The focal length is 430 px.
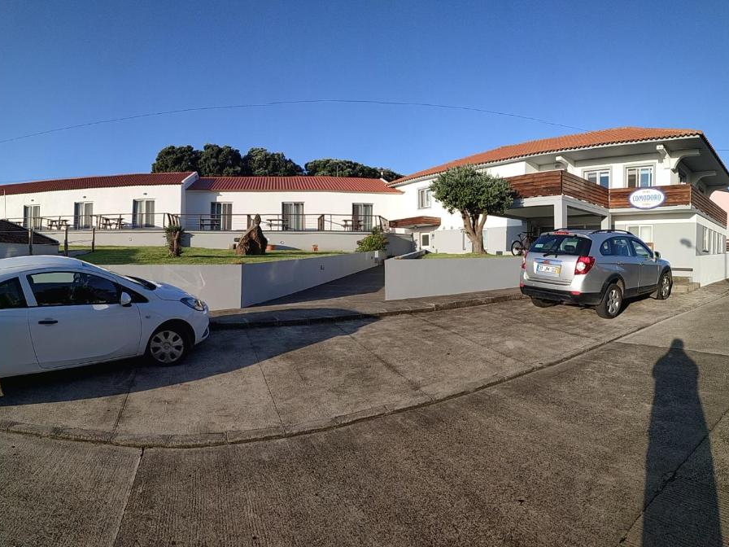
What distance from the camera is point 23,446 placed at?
366 cm

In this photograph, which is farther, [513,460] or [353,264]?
[353,264]

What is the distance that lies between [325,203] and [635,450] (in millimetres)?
28698

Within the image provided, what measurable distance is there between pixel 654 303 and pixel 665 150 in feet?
41.9

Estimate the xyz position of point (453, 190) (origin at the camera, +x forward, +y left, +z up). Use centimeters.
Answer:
(1663, -341, 319)

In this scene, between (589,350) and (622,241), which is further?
(622,241)

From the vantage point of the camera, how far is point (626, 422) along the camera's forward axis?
4195 mm

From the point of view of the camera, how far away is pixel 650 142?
64.0ft

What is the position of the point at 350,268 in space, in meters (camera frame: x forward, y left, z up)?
(22.19, 0.78, 0.28)

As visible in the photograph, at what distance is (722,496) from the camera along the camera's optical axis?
297 cm

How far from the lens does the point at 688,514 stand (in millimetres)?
2796

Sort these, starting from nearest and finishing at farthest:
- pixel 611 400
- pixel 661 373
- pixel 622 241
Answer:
pixel 611 400
pixel 661 373
pixel 622 241

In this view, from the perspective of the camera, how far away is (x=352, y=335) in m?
7.91

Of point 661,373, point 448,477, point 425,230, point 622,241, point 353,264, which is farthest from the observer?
point 425,230

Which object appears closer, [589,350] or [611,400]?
[611,400]

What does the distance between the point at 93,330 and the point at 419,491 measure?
4.40m

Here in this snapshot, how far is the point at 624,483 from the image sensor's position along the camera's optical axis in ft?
10.4

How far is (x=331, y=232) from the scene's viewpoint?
88.7 feet

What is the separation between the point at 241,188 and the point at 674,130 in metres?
25.5

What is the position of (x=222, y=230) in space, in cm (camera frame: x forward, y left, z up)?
(2713, 922, 276)

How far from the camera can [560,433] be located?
399 cm

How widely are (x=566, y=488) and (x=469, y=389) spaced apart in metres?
2.08

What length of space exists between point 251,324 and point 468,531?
22.0 feet
